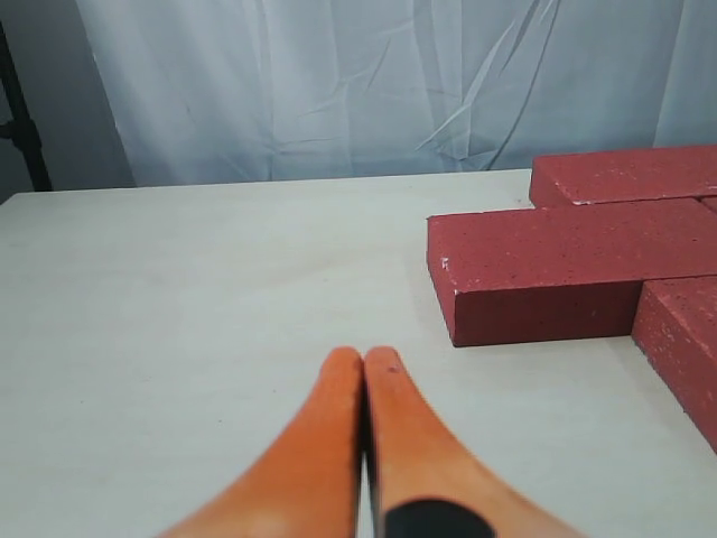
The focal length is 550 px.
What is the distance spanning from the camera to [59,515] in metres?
0.30

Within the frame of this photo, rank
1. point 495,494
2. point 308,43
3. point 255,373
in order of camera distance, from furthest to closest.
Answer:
point 308,43 → point 255,373 → point 495,494

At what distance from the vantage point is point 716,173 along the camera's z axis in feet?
1.75

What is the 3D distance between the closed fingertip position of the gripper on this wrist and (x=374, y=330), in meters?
0.31

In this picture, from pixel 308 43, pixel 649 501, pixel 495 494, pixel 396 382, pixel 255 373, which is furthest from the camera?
pixel 308 43

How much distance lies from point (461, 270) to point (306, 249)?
18.7 cm

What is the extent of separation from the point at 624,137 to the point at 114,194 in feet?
2.12

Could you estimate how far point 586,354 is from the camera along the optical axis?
1.291 feet

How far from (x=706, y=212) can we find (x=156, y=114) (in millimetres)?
617

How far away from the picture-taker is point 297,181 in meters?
0.69

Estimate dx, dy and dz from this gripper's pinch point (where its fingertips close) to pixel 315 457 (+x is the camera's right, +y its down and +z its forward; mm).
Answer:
(-7, -3, -44)

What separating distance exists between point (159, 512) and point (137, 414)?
8.0 centimetres

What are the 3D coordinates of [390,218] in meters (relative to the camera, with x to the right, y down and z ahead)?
(0.036, -0.028, 0.593)

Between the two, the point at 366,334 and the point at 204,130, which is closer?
the point at 366,334

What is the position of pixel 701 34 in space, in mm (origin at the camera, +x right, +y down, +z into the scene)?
(404, -246, 652)

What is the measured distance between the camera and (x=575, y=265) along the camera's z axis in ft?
1.33

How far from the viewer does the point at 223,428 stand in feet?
1.15

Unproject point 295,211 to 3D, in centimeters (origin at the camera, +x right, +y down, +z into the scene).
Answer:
(-6.9, -3.6, 61.6)

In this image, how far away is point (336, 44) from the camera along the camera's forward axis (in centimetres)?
66.4

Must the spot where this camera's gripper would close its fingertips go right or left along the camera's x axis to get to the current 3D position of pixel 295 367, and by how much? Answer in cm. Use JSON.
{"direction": "left", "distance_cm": 4.6}

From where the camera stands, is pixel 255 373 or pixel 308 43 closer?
pixel 255 373

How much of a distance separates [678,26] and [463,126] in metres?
0.27

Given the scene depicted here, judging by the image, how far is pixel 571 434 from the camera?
1.096 ft

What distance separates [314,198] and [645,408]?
1.330ft

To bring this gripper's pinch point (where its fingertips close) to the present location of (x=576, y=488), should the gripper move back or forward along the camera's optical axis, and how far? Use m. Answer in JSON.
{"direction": "forward", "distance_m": 0.183}

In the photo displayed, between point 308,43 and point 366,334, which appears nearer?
point 366,334

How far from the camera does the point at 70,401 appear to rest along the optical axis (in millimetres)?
376
